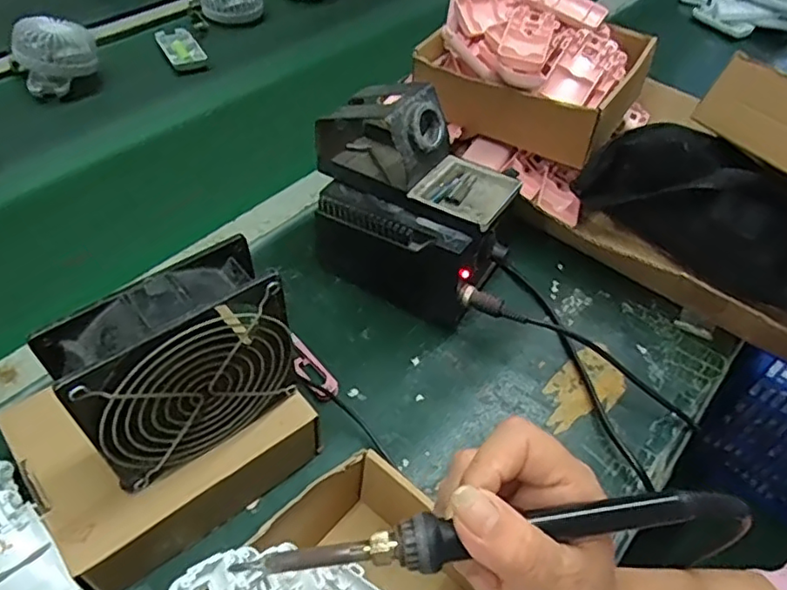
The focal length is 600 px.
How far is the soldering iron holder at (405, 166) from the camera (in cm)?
49.2
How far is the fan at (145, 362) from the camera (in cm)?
34.5
